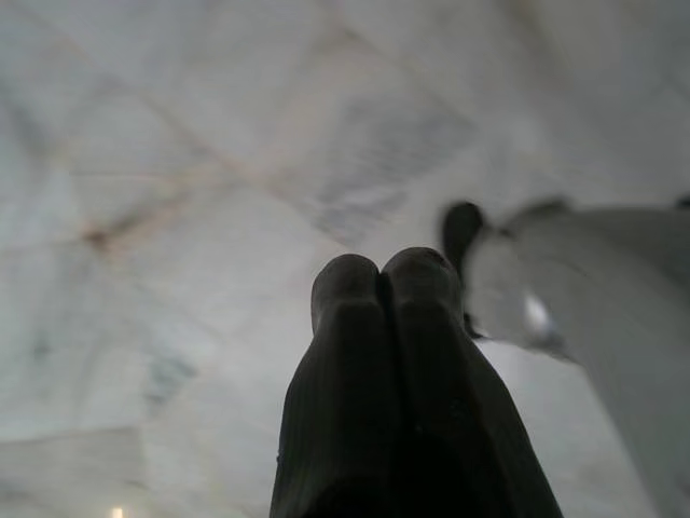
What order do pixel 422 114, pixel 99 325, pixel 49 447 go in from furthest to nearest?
1. pixel 49 447
2. pixel 99 325
3. pixel 422 114

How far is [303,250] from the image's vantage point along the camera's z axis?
625 millimetres

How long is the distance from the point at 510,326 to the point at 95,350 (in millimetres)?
660

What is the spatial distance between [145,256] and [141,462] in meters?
0.347

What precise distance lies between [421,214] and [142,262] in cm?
40.9

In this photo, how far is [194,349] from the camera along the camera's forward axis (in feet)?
2.154

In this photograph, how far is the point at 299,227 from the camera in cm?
62.0

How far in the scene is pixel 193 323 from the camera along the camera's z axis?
25.60 inches

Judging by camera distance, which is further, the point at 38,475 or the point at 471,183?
the point at 38,475

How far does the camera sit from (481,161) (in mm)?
593

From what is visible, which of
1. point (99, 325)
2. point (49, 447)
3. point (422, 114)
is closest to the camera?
point (422, 114)

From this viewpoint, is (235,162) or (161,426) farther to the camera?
(161,426)

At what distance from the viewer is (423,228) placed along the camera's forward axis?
1.999 ft

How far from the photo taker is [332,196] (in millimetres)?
612

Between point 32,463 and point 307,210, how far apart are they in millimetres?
673

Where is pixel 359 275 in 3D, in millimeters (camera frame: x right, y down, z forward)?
(2, 3, 88)

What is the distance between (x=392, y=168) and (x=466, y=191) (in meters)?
0.104

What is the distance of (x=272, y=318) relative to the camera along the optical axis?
641mm

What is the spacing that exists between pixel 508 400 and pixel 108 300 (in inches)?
27.99

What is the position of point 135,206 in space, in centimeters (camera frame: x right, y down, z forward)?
(-31.0, -7.5, 63.7)

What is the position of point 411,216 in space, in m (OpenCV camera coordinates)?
(0.086, -0.058, 0.608)

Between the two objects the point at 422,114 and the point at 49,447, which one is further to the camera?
the point at 49,447

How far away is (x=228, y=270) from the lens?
0.635 m
